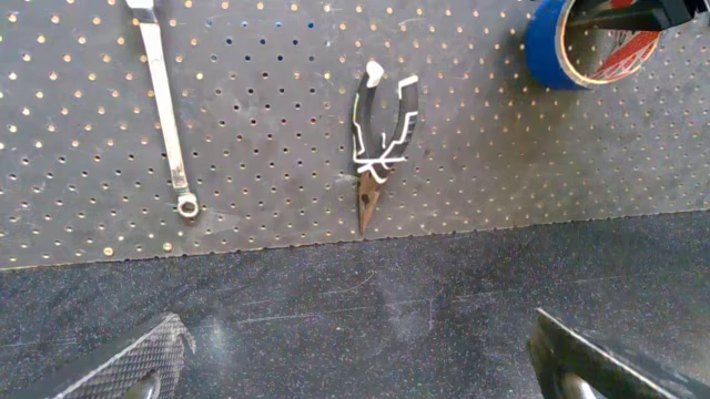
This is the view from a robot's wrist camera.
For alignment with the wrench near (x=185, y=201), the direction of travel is left.
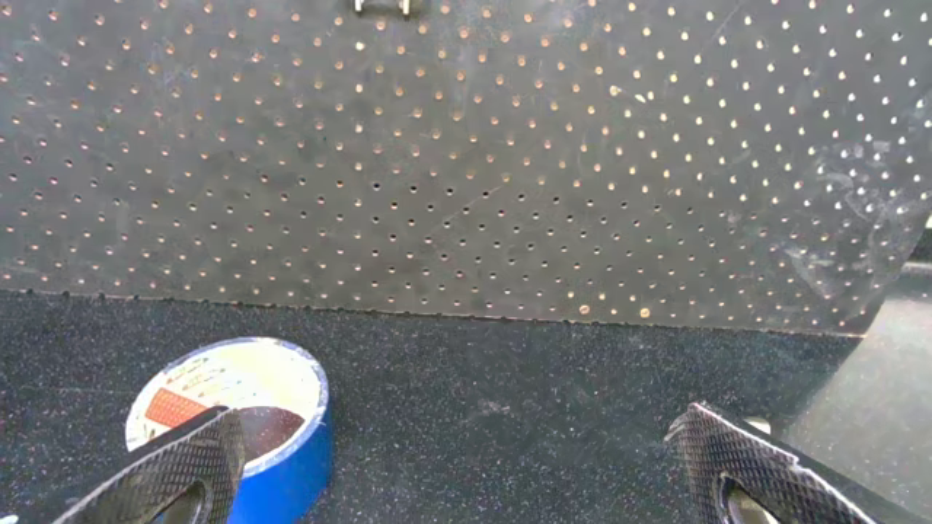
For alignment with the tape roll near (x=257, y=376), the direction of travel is left.
